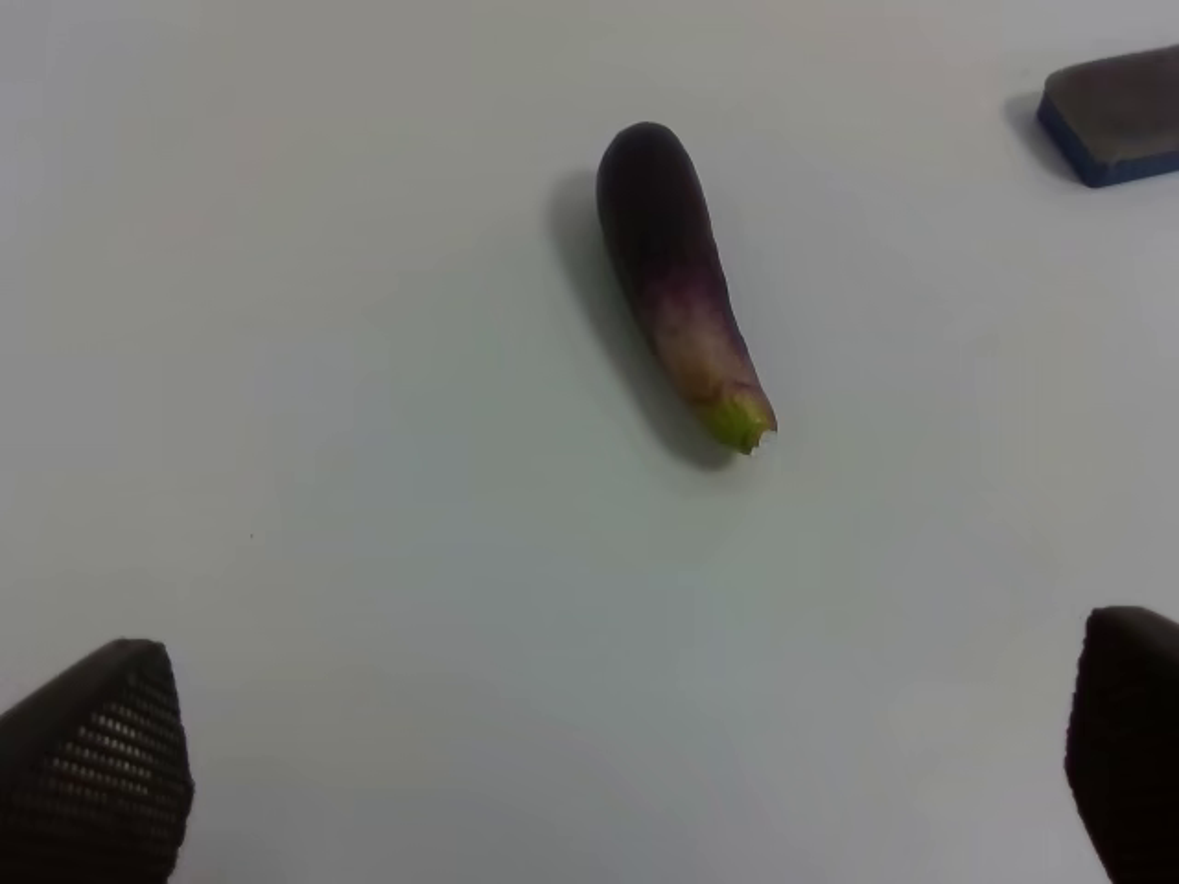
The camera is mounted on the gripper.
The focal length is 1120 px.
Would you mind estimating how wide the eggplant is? Somewhere near 3.7 cm.
